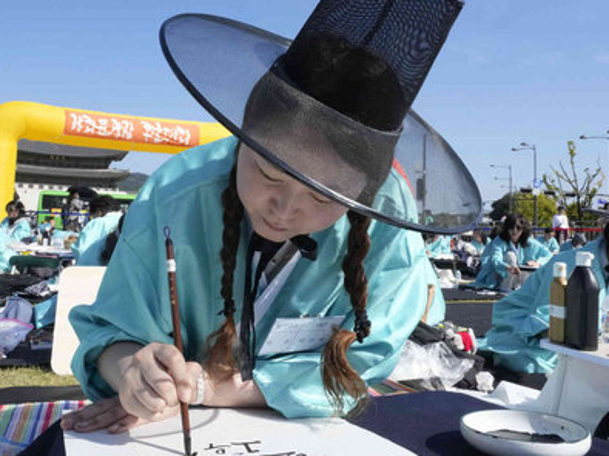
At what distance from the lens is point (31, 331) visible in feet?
15.9

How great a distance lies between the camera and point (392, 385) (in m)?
3.45

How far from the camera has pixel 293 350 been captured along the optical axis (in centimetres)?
133

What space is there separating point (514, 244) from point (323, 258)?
30.3 ft

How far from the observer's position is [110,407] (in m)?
1.12

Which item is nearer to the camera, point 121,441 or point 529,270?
point 121,441

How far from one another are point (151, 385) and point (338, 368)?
0.40 m

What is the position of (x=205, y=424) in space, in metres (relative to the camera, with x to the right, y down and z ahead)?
(-0.18, 0.37, 1.16)

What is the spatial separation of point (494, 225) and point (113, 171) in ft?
93.2

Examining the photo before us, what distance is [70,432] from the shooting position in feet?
3.57

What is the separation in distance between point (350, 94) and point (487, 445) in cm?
65

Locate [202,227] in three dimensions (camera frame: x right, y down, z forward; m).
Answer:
(-0.21, 0.00, 1.27)

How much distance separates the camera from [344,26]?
3.18ft

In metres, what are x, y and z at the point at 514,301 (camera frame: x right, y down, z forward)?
(1.28, 0.45, 3.96)

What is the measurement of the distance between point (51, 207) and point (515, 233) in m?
19.3

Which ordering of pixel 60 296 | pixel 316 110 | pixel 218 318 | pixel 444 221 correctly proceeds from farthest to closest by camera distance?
1. pixel 60 296
2. pixel 218 318
3. pixel 444 221
4. pixel 316 110

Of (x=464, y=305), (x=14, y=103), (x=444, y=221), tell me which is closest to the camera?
(x=444, y=221)

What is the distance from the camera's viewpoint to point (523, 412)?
1287 mm

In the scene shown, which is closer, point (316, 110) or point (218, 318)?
point (316, 110)

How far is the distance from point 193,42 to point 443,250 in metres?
13.2

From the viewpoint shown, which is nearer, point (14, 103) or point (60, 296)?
point (60, 296)

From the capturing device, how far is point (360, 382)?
1.26 meters

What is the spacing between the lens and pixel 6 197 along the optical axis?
1197 cm
